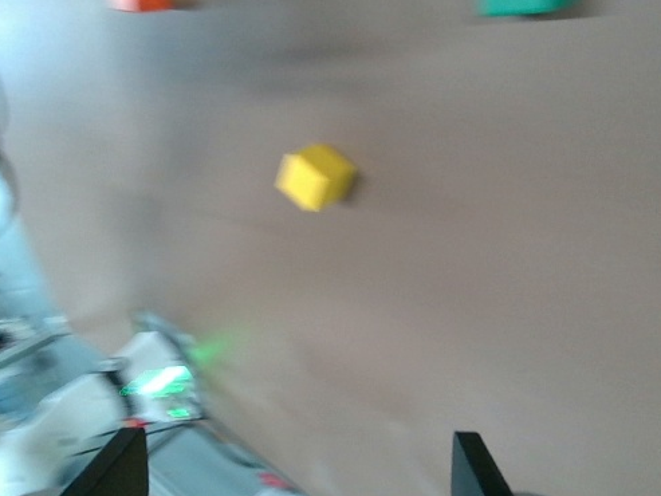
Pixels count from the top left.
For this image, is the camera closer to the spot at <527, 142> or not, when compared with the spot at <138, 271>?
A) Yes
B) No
A
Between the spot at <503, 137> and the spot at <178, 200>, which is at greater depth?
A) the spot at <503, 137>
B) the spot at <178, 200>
B
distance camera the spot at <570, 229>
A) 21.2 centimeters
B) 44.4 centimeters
B
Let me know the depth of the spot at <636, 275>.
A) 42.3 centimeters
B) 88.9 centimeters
A
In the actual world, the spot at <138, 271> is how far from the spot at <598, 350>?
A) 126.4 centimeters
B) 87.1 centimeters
B
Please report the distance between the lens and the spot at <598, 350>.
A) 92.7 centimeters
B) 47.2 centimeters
B
